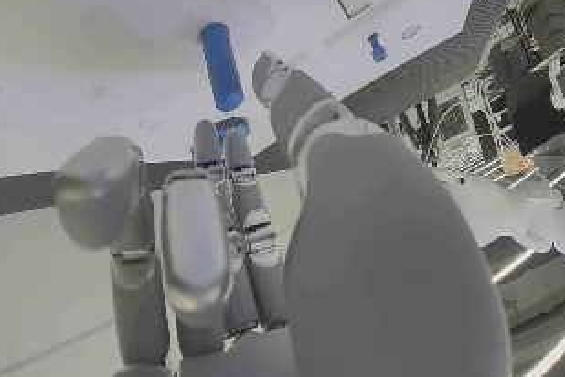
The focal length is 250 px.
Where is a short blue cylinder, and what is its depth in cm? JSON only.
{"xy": [227, 90], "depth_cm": 12.4}
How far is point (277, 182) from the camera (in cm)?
118.6
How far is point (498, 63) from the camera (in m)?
1.364
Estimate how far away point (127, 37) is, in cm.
10.3
